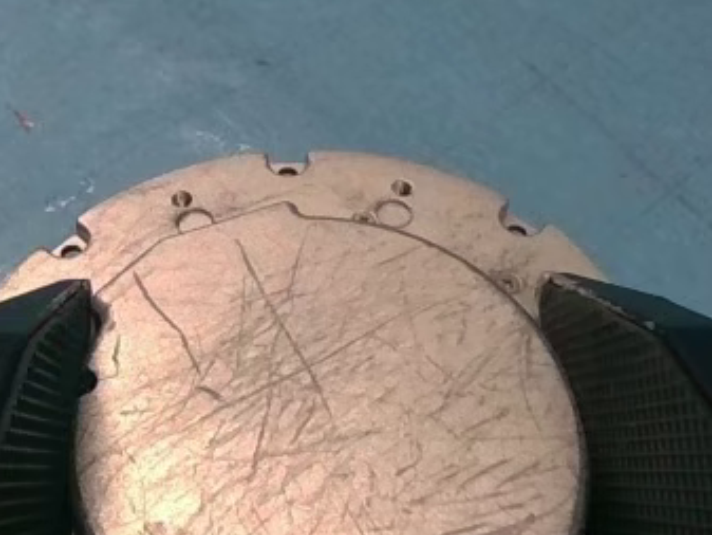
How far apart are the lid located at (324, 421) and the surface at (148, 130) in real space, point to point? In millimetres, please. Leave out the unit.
119
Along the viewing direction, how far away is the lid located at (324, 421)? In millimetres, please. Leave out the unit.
91
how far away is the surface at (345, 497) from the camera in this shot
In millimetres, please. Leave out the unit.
86
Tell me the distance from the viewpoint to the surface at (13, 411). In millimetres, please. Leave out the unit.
73
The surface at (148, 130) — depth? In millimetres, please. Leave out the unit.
190
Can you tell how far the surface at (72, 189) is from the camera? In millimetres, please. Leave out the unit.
175
